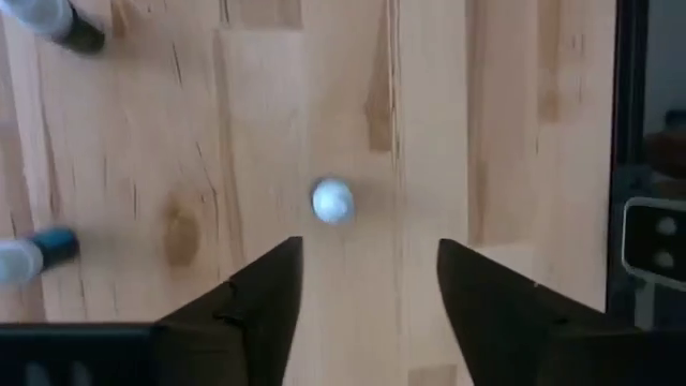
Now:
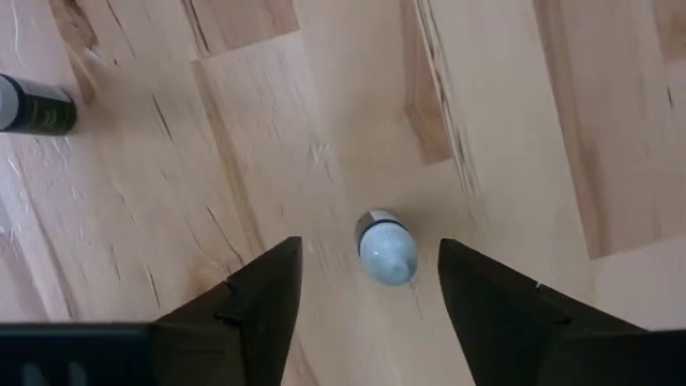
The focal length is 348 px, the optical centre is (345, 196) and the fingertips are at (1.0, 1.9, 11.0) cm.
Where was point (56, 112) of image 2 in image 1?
[92, 36]
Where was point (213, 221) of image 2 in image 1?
[199, 156]
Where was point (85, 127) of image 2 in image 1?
[109, 55]
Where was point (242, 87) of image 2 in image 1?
[248, 60]
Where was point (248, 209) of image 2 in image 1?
[230, 153]
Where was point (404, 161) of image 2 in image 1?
[356, 145]
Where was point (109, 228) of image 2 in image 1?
[108, 142]
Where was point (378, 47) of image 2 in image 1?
[356, 60]
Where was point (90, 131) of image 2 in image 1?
[112, 60]
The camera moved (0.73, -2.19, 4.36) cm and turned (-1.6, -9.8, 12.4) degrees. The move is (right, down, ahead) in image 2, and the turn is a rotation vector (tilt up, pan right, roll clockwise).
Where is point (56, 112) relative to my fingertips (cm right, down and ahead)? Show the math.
Match in image 1: (92, 36)
Lens distortion: small
Without the rotation = (92, 36) rotated by (1.6, 9.8, -12.4) degrees = (146, 89)
Parallax in x = 146 - 56 = 90 px
Pixels from centre = 146 - 345 = -199 px
Depth = (focal length * move right - pixels from centre * move ahead) / parallax = (348 * 0.73 - (-199) * 4.36) / 90 = (254.04 - (-867.64)) / 90 = 1121.68 / 90 = 12.5 cm
Right of the camera ≈ -10.6 cm
Down from the camera ≈ -3.0 cm
From the fingertips = (right, down, depth) - fingertips = (-10.6, -3.0, 12.5) - (1.0, 1.9, 11.0) = (-11.6, -4.9, 1.5) cm
Between the fingers? no
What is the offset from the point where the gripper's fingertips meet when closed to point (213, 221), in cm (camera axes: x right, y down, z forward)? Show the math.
Match in image 1: (199, 156)
Lens distortion: small
Without the rotation = (199, 156) rotated by (1.6, 9.8, -12.4) degrees = (258, 173)
Parallax in y = 173 - 221 = -48 px
Pixels from centre = 173 - 196 = -23 px
Depth = (focal length * move down - pixels from centre * move ahead) / parallax = (348 * (-2.19) - (-23) * 4.36) / (-48) = (-762.12 - (-100.28)) / (-48) = -661.84 / (-48) = 13.8 cm
Right of the camera = (x - centre x) * depth / focal length = (213 - 345) * 13.8 / 348 = -5.2 cm
Down from the camera = (y - centre y) * depth / focal length = (221 - 196) * 13.8 / 348 = 1.0 cm
From the fingertips = (right, down, depth) - fingertips = (-5.2, 1.0, 13.8) - (1.0, 1.9, 11.0) = (-6.2, -0.9, 2.8) cm
Between the fingers? no
